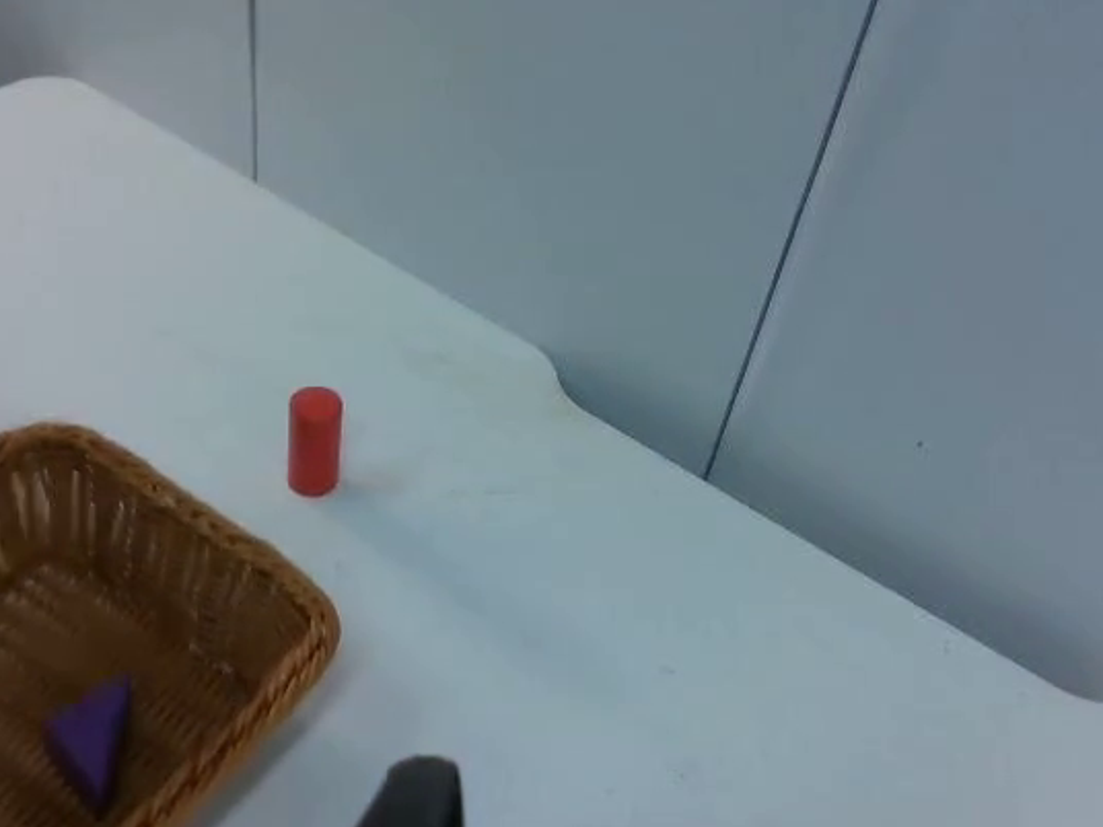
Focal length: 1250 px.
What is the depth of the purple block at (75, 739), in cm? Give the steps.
Physical size ≈ 3.2 cm
Opposite edges: (45, 733), (122, 748)
Apparent size = √((122 - 45)² + (748 - 733)²) = 78 px
Depth = focal length · physical size / apparent size = 1250 · 3.2 / 78 = 51.3 cm
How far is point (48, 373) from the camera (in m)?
0.759
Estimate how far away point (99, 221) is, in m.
0.877
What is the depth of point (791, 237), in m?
0.695
